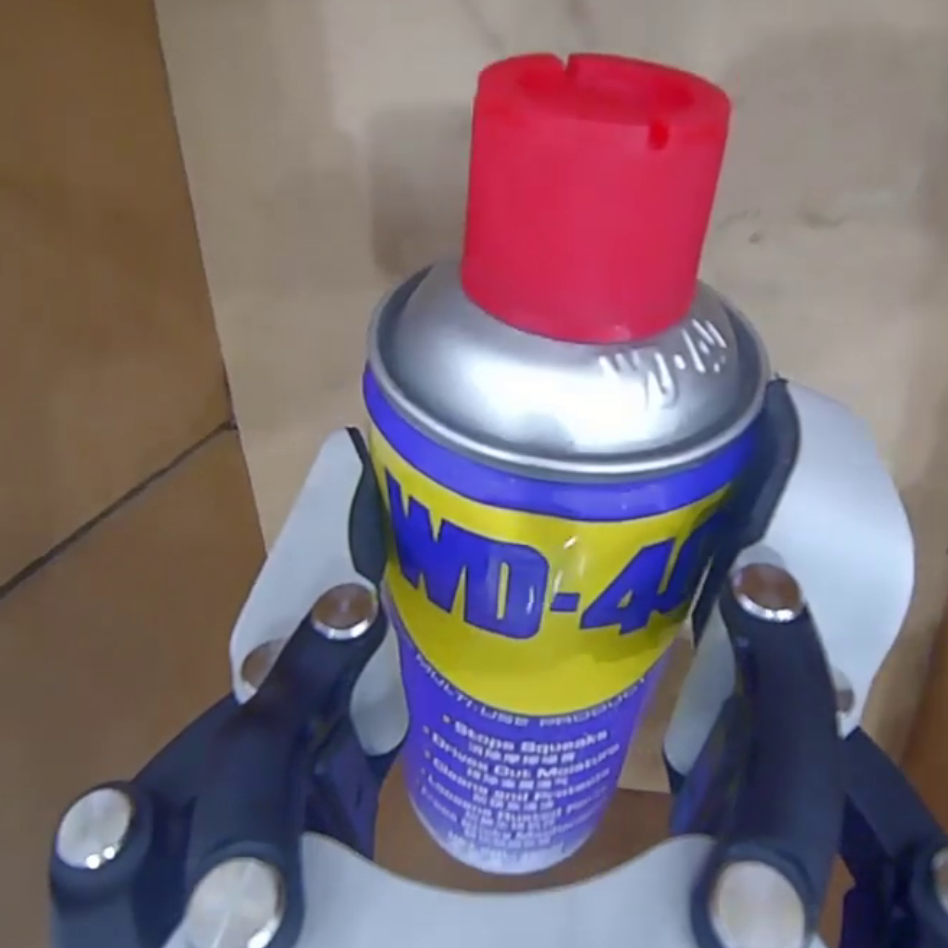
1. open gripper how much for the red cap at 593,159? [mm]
I'd estimate 30 millimetres.
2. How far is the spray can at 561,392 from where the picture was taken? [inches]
3.5 inches.
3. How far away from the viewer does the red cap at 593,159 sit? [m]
Roughly 0.075 metres.
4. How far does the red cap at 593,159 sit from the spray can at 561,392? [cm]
Looks like 2.8 centimetres.
